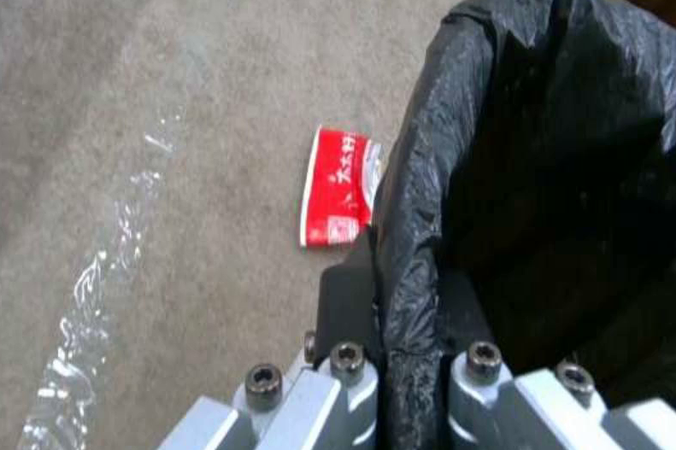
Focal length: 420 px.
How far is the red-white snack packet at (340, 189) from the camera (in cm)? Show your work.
Real size ≈ 14.5 cm
Edges: (331, 244), (351, 132)
Size in the image = √((351 - 331)² + (244 - 132)²) = 114 px
Distance from the camera = focal length × real size / size in the image = 420 × 14.5 / 114 = 53.4 cm
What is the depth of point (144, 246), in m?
0.428
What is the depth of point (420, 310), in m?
0.095
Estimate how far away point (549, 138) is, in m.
0.153
